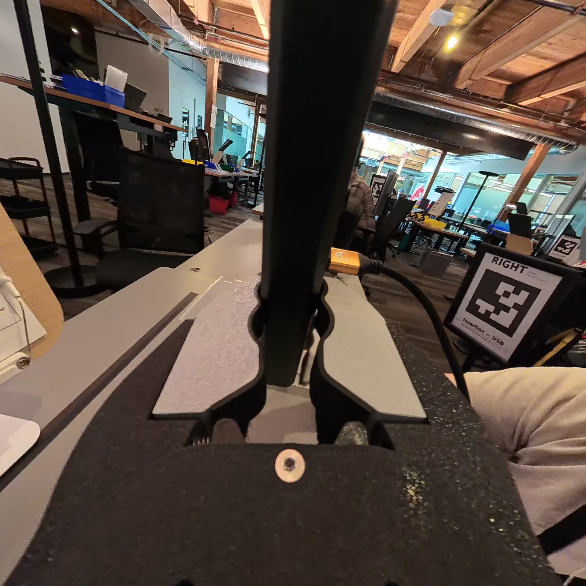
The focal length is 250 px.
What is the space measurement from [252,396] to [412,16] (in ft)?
18.912

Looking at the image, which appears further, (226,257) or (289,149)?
(226,257)

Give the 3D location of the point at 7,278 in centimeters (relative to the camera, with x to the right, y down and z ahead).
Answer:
(-30.2, -1.5, 25.9)

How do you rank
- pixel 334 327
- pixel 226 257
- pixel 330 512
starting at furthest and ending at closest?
1. pixel 226 257
2. pixel 334 327
3. pixel 330 512

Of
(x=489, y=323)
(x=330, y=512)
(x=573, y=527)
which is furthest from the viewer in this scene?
(x=489, y=323)

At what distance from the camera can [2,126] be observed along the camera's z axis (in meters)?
3.560

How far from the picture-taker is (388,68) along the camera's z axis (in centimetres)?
470.4

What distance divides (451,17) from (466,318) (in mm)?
4169

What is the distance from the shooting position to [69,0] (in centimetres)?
452.7

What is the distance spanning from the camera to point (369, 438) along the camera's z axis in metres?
0.065

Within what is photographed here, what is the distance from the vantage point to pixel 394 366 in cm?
7.6

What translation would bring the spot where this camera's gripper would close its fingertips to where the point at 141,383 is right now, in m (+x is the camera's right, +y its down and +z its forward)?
(-0.042, 0.034, -0.075)

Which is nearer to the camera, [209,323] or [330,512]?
[330,512]

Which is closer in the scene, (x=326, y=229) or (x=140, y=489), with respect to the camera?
(x=140, y=489)

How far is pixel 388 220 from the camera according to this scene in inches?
88.32

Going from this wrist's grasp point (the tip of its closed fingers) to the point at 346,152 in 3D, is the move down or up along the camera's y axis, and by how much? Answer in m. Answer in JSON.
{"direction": "up", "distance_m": 0.028}

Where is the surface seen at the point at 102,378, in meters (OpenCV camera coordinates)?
(-0.322, 0.144, 0.416)

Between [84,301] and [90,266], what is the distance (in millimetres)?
393

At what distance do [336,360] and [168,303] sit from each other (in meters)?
0.666

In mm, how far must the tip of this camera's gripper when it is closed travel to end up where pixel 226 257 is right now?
1012

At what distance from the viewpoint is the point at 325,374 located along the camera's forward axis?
0.072m

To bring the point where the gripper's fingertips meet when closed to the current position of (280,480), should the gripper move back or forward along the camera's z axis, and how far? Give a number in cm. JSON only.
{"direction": "back", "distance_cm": 9.6}

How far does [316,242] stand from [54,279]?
2.252 meters

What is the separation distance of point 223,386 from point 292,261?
4.6 centimetres

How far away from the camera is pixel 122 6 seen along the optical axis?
180.90 inches

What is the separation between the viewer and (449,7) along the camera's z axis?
2.980 meters

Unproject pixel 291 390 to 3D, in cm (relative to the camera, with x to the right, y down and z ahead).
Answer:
(-0.2, 19.2, 48.5)
